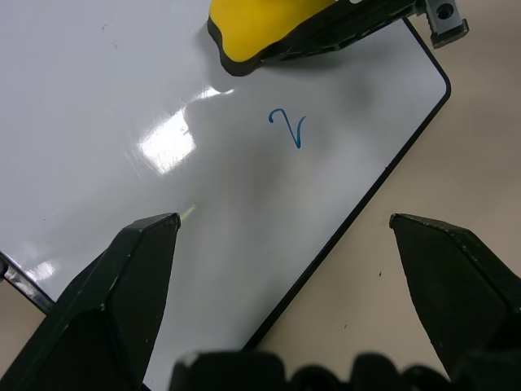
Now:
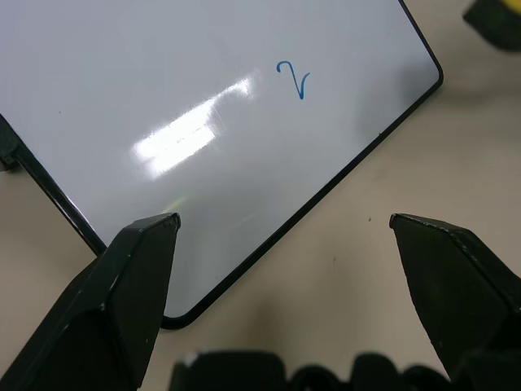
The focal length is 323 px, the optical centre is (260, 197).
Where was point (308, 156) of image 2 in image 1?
[311, 209]
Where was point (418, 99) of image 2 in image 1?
[424, 120]
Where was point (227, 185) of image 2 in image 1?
[228, 259]
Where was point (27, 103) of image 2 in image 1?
out of view
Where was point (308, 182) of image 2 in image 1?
[313, 237]
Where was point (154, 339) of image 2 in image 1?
on the gripper
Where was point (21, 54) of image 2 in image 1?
out of view
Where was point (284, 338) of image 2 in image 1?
out of view
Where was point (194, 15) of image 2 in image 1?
[176, 78]
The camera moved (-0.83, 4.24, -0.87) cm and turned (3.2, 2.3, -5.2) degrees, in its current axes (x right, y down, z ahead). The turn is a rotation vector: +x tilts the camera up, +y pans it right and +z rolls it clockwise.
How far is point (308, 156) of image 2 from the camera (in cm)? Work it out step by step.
Match in image 1: (311, 209)
Lens distortion: small
Without the rotation = (311, 209) rotated by (-3.2, -2.3, 5.2) degrees = (296, 231)
Parallax in y = 231 - 156 = 75 px
Pixels from centre = 231 - 197 = 34 px
Depth = (focal length · move down - pixels from centre · move ahead) / parallax = (323 · 4.24 - 34 · (-0.87)) / 75 = (1369.52 - (-29.58)) / 75 = 1399.1 / 75 = 18.7 cm
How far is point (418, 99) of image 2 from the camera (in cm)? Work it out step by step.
Match in image 1: (424, 120)
Lens distortion: small
Without the rotation = (424, 120) rotated by (-3.2, -2.3, 5.2) degrees = (412, 154)
Parallax in y = 154 - 99 = 55 px
Pixels from centre = 154 - 197 = -43 px
Depth = (focal length · move down - pixels from centre · move ahead) / parallax = (323 · 4.24 - (-43) · (-0.87)) / 55 = (1369.52 - 37.41) / 55 = 1332.11 / 55 = 24.2 cm
